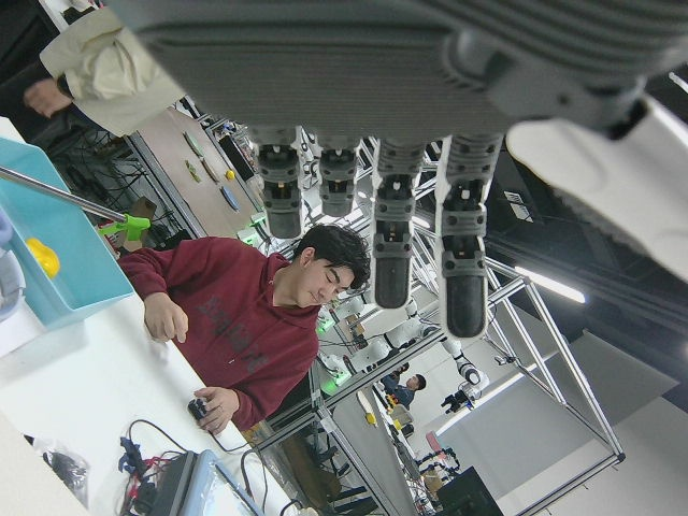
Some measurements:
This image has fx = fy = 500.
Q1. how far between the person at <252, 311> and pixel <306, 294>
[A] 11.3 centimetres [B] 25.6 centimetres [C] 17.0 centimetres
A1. C

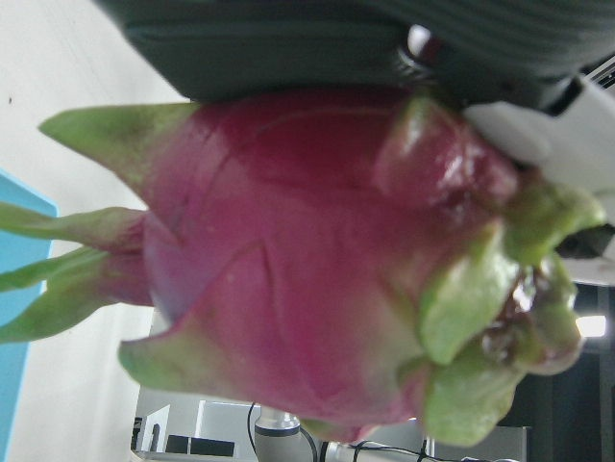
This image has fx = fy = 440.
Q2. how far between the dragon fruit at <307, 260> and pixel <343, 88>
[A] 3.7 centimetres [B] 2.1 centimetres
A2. A

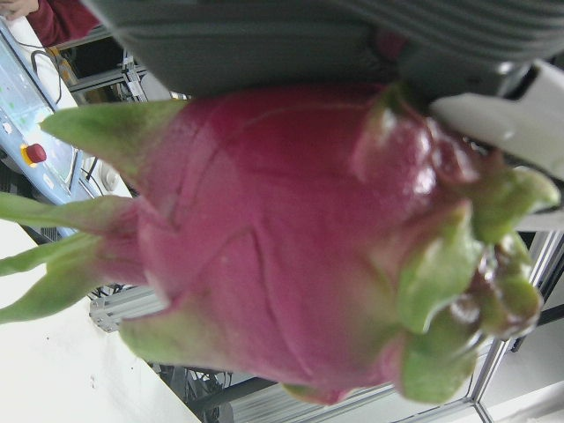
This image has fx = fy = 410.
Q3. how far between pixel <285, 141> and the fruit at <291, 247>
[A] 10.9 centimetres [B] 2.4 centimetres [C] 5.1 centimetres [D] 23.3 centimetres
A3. B

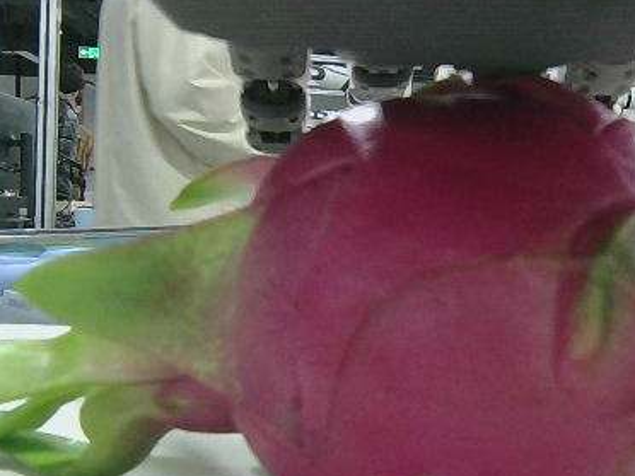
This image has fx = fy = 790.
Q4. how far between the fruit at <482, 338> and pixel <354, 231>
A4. 2.5 centimetres

